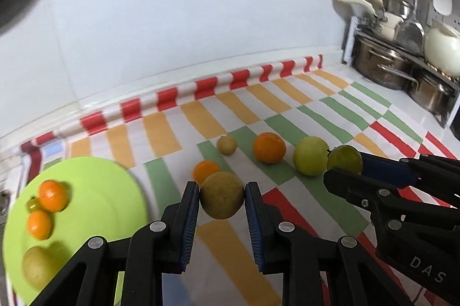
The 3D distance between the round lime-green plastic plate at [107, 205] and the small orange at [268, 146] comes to 20.5 cm.
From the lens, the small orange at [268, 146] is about 25.0 cm away.
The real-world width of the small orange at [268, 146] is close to 4.2 cm.
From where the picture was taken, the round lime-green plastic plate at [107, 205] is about 20.8 cm away.
